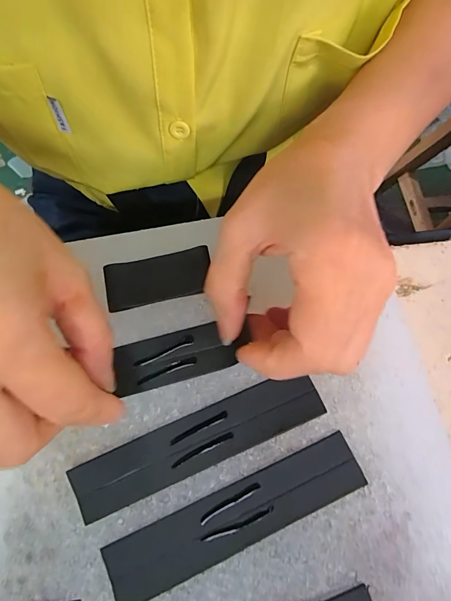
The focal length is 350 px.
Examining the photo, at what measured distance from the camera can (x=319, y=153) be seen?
6.25 inches

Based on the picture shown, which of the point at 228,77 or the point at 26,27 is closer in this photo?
the point at 26,27

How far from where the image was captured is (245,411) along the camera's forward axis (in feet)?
0.607

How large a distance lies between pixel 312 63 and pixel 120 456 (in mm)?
239

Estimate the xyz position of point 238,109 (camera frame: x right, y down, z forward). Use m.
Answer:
(0.007, -0.117, 0.208)

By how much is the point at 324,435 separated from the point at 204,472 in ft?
0.206

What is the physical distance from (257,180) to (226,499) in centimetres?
15.5

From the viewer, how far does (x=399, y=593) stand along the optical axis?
170 millimetres

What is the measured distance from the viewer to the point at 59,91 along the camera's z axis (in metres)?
0.187

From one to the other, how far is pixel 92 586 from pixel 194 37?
0.265 meters

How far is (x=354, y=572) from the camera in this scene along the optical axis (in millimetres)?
171

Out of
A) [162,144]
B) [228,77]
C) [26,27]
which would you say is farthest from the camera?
[162,144]

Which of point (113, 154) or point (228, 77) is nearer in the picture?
point (228, 77)

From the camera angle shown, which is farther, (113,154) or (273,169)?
(113,154)

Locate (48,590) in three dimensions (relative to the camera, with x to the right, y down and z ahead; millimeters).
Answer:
(-80, 130, 165)

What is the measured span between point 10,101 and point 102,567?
24.7 centimetres

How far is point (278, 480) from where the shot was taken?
17.7 cm

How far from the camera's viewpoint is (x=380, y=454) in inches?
7.25

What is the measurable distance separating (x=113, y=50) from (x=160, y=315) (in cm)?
14.1

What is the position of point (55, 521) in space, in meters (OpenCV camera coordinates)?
(-0.080, 0.103, 0.171)

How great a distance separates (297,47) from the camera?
0.185 metres

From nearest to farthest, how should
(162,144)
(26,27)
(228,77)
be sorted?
(26,27) < (228,77) < (162,144)

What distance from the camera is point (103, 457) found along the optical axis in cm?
17.5
